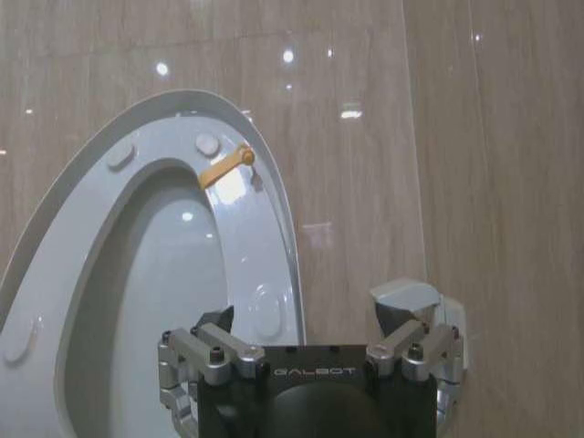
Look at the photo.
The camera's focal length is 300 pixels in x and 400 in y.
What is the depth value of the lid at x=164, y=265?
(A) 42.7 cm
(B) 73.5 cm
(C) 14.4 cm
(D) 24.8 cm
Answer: (A)
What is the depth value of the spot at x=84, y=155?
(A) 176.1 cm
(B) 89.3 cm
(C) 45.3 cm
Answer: (C)
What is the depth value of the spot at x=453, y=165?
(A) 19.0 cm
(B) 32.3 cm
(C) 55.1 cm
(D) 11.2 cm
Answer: (C)
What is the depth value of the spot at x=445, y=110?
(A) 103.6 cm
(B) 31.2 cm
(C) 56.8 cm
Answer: (C)
